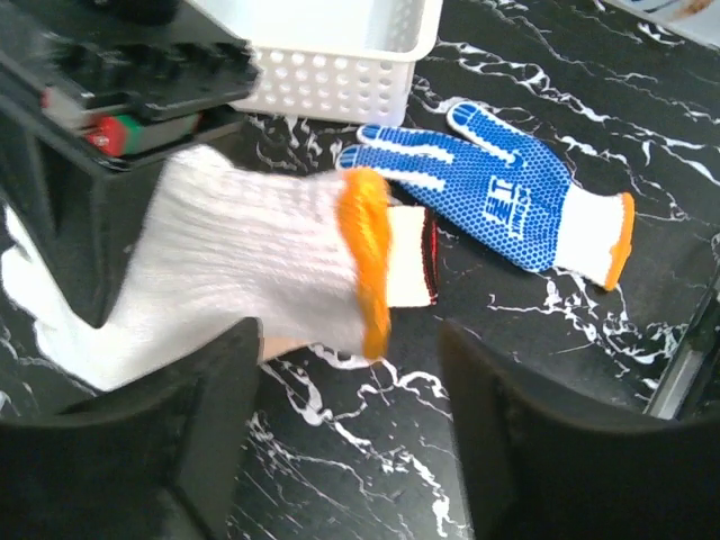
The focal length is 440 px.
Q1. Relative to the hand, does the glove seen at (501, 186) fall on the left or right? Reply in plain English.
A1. To reach the glove seen at (501, 186), the hand has to go right.

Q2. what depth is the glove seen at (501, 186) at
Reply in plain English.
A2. Measured from the camera, the glove seen at (501, 186) is 33 centimetres away.

